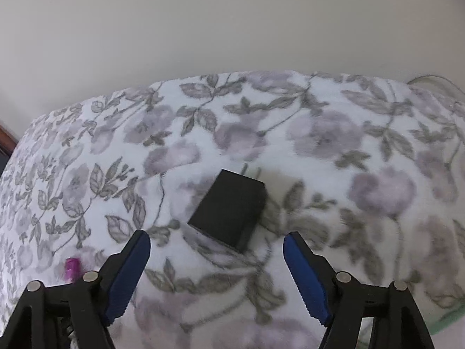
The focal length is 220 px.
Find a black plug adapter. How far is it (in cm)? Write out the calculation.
Pixel: (228, 210)
Endpoints: (214, 240), (248, 177)
Apparent size = sqrt((248 - 214)**2 + (240 - 177)**2) = 72 px
True size ~ 5.3 cm
Distance from the camera = focal length * true size / apparent size = 220 * 5.3 / 72 = 16.2 cm
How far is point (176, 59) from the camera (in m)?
0.31
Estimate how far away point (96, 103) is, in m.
0.37
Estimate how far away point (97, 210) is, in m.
0.23
